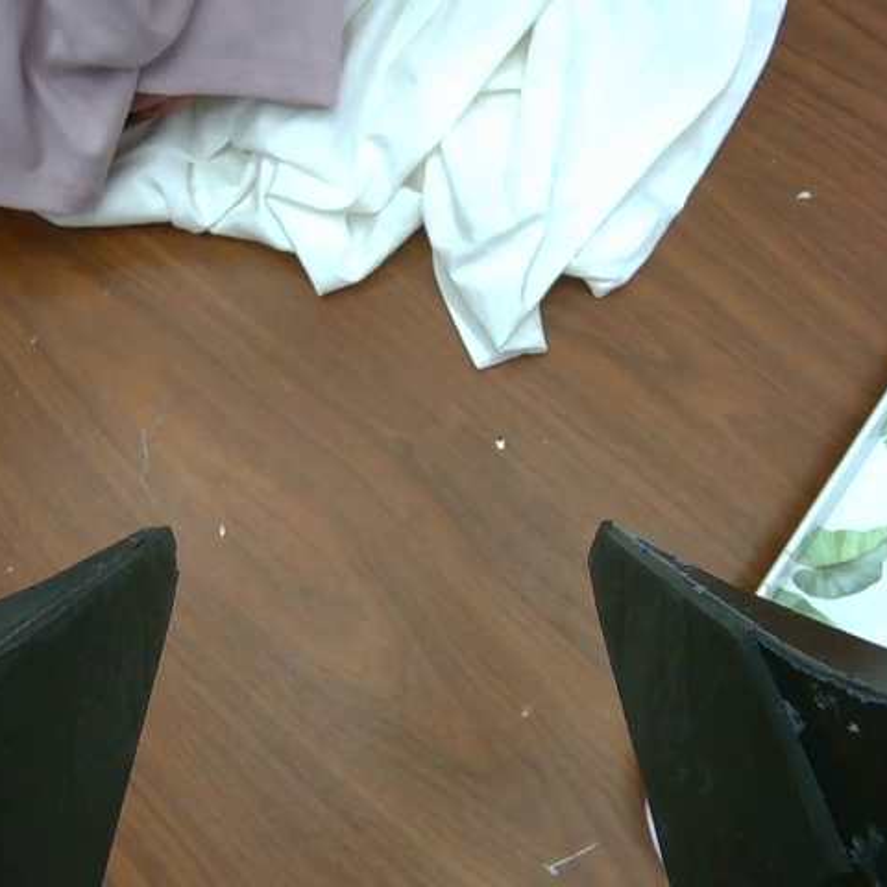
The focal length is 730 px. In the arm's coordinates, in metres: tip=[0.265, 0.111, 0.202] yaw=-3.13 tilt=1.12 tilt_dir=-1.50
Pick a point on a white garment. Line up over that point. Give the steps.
White garment: pixel (540, 130)
Going straight down, the gripper lands at: (436, 593)
Gap right in the image ≈ 0.052 m
Gap up in the image ≈ 0.202 m
Image right, in the arm's axes = (cos(yaw), sin(yaw)) = (cos(-3.13), sin(-3.13)) = (-1.000, -0.012)
Image up, in the arm's axes = (-sin(yaw), cos(yaw)) = (0.012, -1.000)
Move = gap right × image right + gap up × image up = 0.052 × (-1.000, -0.012) + 0.202 × (0.012, -1.000) = (-0.050, -0.203) m
Goal = tip + move = (0.265, 0.111) + (-0.050, -0.203) = (0.215, -0.092) m
Distance to move = √((-0.050)² + (-0.203)²) = 0.209 m
Lined up already (within 0.02 m)? 0.209 ≥ 0.02, so no
